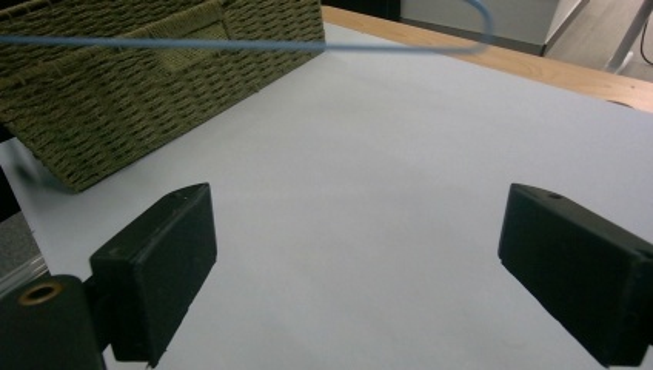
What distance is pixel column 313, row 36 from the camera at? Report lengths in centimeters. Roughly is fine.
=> 47 cm
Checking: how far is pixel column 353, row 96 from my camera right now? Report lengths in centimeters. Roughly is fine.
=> 42 cm
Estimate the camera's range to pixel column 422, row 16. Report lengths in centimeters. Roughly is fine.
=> 183 cm
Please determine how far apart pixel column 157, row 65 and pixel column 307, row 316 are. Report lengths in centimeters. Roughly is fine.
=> 30 cm
